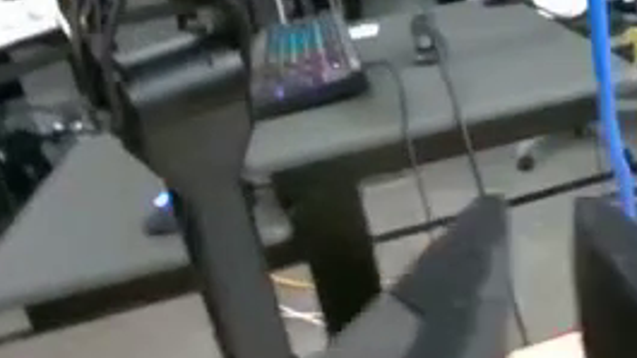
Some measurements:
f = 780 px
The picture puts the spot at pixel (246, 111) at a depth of 48.8 centimetres.
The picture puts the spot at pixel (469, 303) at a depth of 7.3 centimetres.
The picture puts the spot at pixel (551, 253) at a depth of 239.9 centimetres.
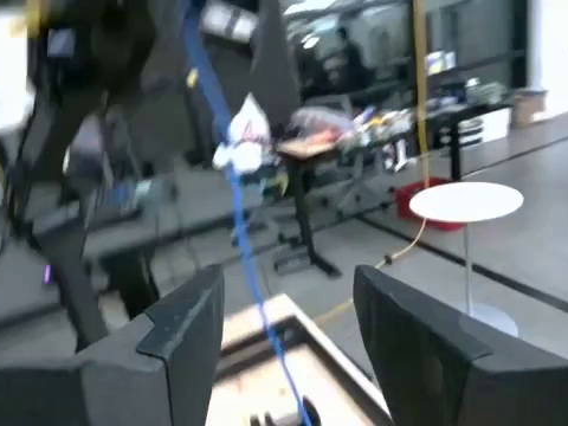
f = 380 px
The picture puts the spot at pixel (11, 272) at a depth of 101.9 centimetres.
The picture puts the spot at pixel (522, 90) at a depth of 480.4 centimetres.
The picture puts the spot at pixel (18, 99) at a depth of 263.5 centimetres.
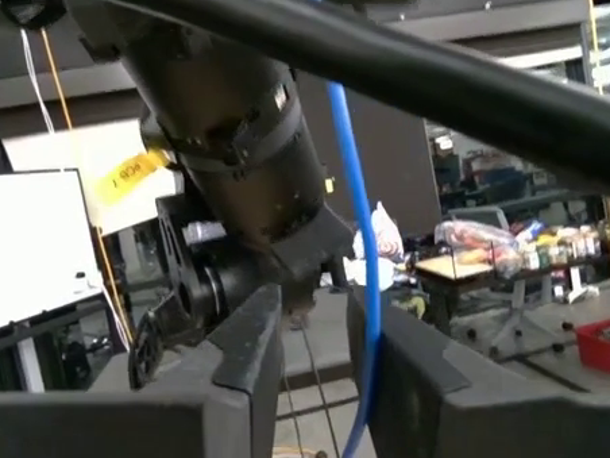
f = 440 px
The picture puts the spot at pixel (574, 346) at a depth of 293.1 centimetres.
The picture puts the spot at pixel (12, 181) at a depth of 241.7 centimetres.
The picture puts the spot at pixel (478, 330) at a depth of 333.0 centimetres.
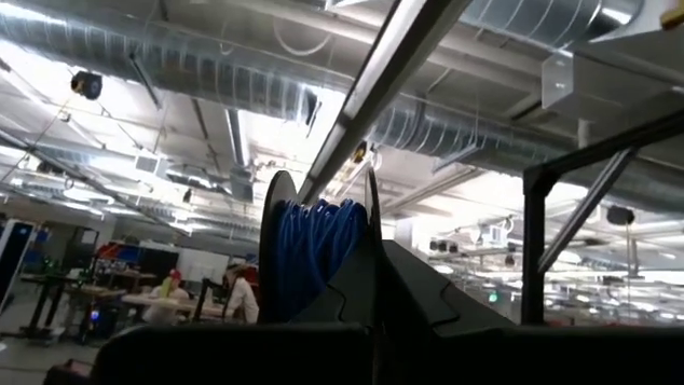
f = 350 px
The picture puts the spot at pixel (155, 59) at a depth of 230.1 centimetres.
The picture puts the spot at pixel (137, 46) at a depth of 225.5 centimetres.
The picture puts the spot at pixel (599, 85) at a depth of 171.4 centimetres.
